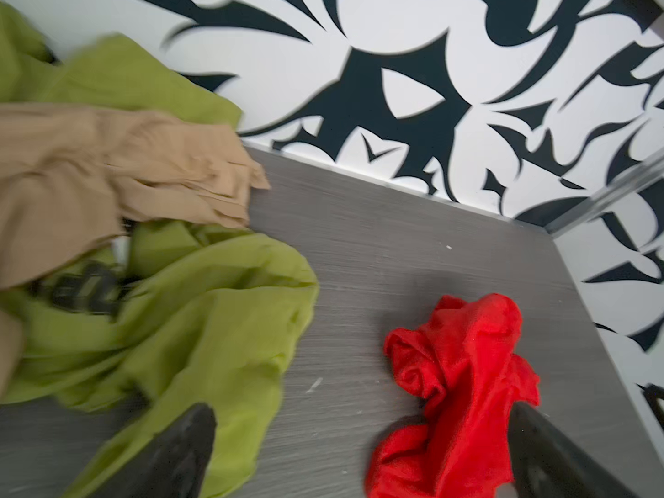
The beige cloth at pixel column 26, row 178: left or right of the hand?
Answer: Should be left.
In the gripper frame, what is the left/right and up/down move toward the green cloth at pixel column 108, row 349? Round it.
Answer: The gripper should go 19 cm to the left and 9 cm down.
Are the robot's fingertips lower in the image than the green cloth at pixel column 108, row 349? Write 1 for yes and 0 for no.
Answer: 1.
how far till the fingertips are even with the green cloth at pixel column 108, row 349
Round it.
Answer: 12 cm ahead.
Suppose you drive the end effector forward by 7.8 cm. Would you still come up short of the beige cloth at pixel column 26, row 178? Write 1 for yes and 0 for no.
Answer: 1
